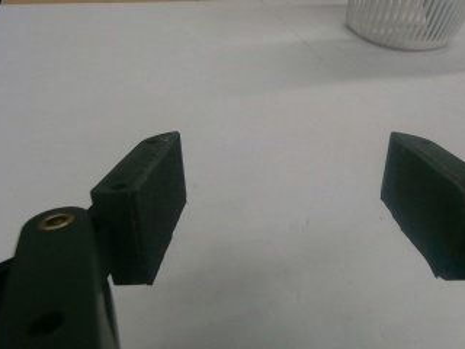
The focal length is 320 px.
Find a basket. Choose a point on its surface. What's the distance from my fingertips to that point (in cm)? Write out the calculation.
Where the fingertips would meet: pixel (283, 161), depth: about 10.8 cm
Basket: pixel (410, 22), depth: about 30.4 cm
Forward = object depth - fingertip depth = 30.4 - 10.8 = 19.6 cm
Right of the fingertips: about 13.2 cm
Down from the fingertips: about -14.3 cm
Straight-line distance = sqrt(forward^2 + right^2 + down^2) = sqrt(19.6^2 + 13.2^2 + (-14.3)^2) = 27.6 cm
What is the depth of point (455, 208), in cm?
7.8
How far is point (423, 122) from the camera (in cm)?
24.3
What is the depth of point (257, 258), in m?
0.148
